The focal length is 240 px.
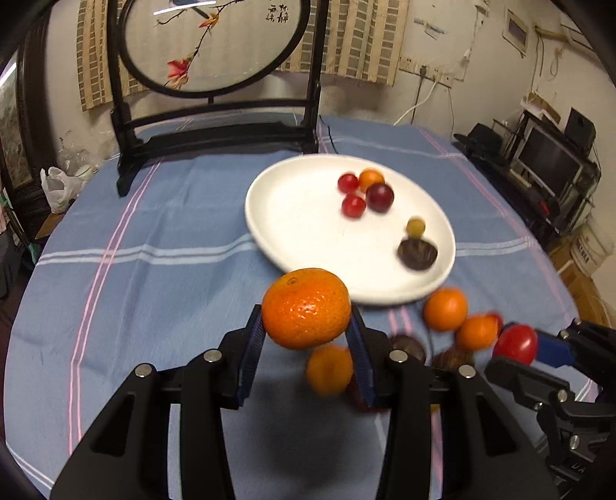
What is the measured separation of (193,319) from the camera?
0.620ft

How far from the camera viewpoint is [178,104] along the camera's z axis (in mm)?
795

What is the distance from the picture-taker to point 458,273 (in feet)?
0.83

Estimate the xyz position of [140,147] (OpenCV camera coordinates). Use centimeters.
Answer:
(-29.6, -19.1, 32.0)

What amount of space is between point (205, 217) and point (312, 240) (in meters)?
0.14

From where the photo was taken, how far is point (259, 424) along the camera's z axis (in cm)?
13.9

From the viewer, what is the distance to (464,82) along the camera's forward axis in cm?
80.6

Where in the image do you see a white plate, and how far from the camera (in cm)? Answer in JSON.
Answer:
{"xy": [300, 223], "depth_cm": 27.4}

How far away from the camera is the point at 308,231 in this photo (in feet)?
0.88

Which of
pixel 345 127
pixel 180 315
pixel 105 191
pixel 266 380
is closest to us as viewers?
pixel 266 380

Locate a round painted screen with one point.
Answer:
(216, 46)

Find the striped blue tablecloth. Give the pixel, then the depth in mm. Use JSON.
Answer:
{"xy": [154, 269], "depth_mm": 216}

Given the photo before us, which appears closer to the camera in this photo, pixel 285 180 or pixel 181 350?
pixel 181 350

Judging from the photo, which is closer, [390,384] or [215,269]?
[390,384]

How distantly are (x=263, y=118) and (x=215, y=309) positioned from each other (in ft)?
1.62

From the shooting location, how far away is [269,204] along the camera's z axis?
10.93 inches

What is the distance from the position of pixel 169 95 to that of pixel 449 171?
1.859 feet

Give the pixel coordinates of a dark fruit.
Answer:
(408, 346)

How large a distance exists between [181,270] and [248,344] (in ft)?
0.56

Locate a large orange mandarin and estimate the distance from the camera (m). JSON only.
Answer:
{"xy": [306, 308], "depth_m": 0.095}

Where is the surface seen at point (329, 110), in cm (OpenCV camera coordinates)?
(11.8, -66.8, 95.6)

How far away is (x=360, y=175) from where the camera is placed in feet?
1.05
